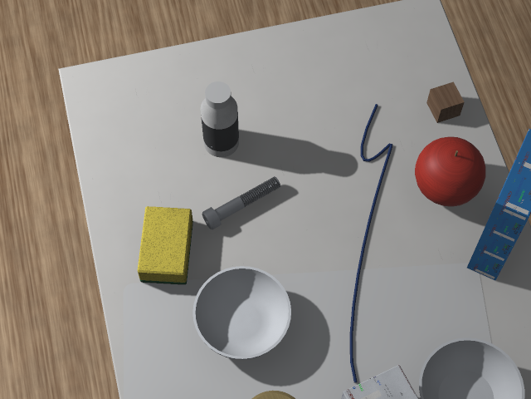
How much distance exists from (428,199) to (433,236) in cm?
4.6

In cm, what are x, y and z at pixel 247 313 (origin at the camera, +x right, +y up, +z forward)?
(-2.1, -13.2, 119.3)

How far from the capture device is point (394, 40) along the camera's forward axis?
54.05 inches

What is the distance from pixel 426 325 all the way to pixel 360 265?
0.342 feet

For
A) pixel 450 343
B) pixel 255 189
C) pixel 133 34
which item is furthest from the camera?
pixel 133 34

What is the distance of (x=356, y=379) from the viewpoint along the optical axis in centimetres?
115.9

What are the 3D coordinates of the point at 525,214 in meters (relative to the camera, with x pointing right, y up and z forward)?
(0.268, -0.015, 1.063)

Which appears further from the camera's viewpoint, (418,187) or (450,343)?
(418,187)

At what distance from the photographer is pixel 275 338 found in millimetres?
1166

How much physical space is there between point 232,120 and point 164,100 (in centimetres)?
14.1

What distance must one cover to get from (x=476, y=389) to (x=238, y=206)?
0.348 m

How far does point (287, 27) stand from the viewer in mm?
1382

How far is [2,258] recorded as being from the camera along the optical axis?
2.097 meters

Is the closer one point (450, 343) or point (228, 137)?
point (450, 343)

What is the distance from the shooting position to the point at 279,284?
117.7 centimetres

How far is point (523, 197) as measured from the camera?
1072 millimetres

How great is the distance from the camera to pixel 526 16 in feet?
7.793
